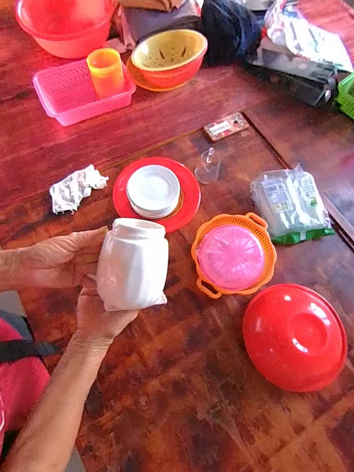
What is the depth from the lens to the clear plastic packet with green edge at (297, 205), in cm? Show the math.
Edges: (274, 170), (303, 241)
True size parallel to the image plane ≈ 23.4 cm
Size in the image = √((303 − 274)² + (241 − 170)²) = 77 px
Focal length ≈ 270 px
Depth = focal length × true size ÷ size in the image = 270 × 23.4 ÷ 77 = 82.1 cm
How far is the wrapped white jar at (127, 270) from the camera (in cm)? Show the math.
Edges: (131, 218), (131, 310)
True size parallel to the image plane ≈ 11.7 cm
Size in the image = 310 − 218 = 92 px
Depth = focal length × true size ÷ size in the image = 270 × 11.7 ÷ 92 = 34.3 cm
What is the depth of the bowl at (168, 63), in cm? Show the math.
Edges: (129, 59), (203, 59)
True size parallel to the image plane ≈ 26.6 cm
Size in the image = 203 − 129 = 74 px
Depth = focal length × true size ÷ size in the image = 270 × 26.6 ÷ 74 = 97.1 cm
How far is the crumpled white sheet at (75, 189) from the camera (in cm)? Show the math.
Edges: (52, 211), (108, 177)
True size parallel to the image plane ≈ 20.2 cm
Size in the image = √((108 − 52)² + (211 − 177)²) = 66 px
Depth = focal length × true size ÷ size in the image = 270 × 20.2 ÷ 66 = 82.6 cm
